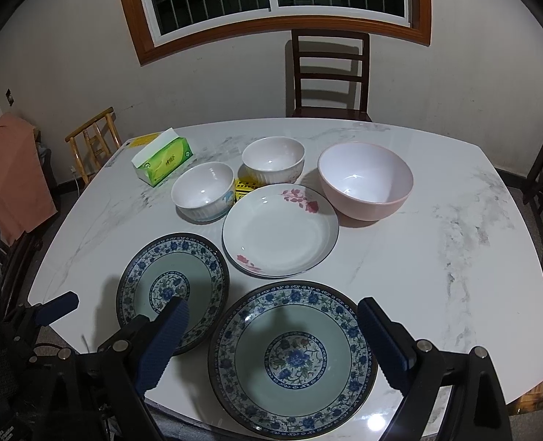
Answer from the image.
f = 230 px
Q: Need depth of the white floral plate @ <281, 231> from the camera. Use inches.
A: 14.0 inches
Q: Need depth of pixel <348, 363> from the camera. Use inches.
A: 8.4 inches
Q: Need depth of the green tissue pack @ <162, 161> from the camera. Use inches.
A: 18.6 inches
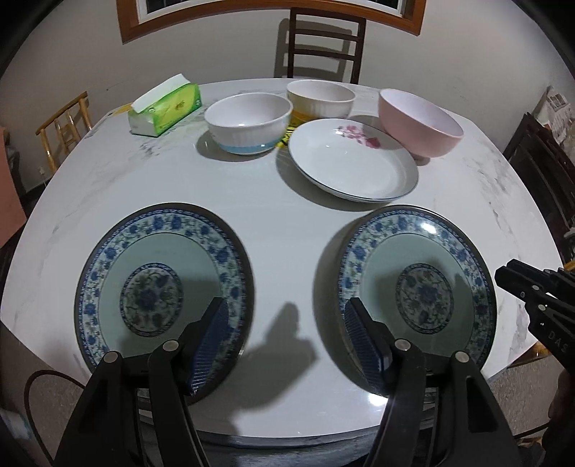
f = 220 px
Q: Need depth of the green tissue box @ <167, 106> from the camera. Use inches.
A: 11.9 inches
Q: Need depth of pixel <190, 218> from the camera. Use inches.
A: 8.1 inches
Q: Need depth of the white flowered plate @ <352, 165> from the camera. Use inches.
A: 10.9 inches
